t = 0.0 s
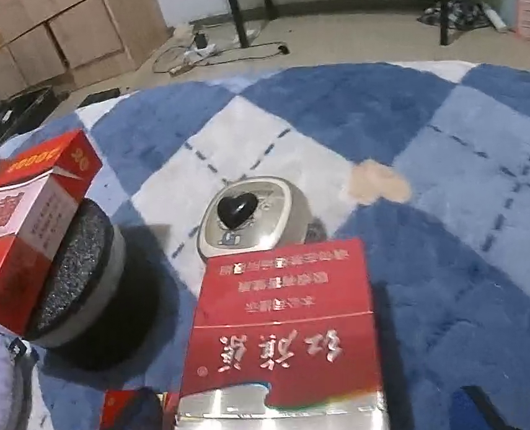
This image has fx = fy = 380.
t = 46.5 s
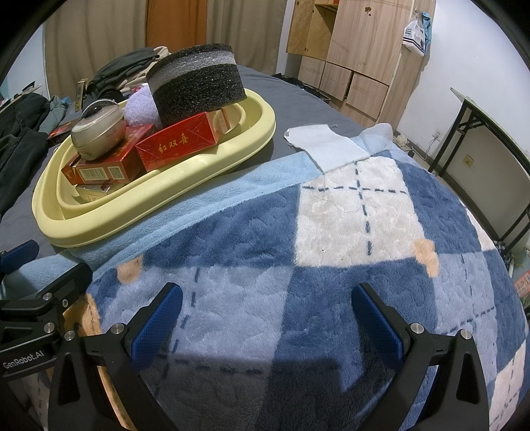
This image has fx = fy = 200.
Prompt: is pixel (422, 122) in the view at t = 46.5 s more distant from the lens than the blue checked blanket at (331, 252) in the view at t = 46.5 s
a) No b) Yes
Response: b) Yes

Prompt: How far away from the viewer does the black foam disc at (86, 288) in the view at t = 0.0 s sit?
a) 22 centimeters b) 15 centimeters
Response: b) 15 centimeters

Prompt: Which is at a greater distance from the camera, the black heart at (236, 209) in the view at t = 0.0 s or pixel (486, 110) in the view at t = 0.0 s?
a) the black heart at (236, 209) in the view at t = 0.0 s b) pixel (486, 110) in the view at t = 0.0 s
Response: b) pixel (486, 110) in the view at t = 0.0 s

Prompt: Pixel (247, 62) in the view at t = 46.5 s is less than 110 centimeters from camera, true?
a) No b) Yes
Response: a) No

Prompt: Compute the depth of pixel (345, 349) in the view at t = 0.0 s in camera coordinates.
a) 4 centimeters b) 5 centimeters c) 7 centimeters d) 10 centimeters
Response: d) 10 centimeters

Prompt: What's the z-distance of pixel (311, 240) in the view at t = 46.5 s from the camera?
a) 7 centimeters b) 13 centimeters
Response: b) 13 centimeters

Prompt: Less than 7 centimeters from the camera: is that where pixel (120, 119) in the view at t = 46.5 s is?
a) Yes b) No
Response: b) No

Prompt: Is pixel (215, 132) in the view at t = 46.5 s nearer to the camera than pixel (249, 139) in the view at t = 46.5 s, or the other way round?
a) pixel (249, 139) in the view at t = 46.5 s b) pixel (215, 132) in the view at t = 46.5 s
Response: b) pixel (215, 132) in the view at t = 46.5 s

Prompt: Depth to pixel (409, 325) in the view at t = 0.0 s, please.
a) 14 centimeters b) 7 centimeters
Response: a) 14 centimeters

